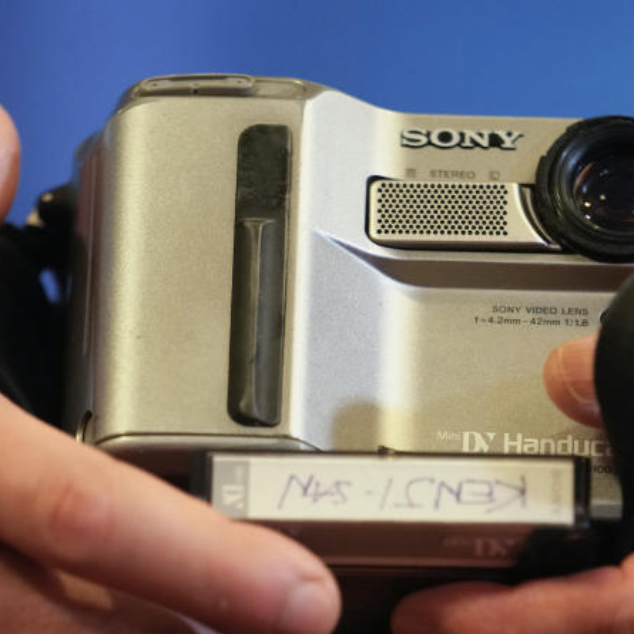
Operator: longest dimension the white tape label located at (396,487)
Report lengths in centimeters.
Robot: 6.6
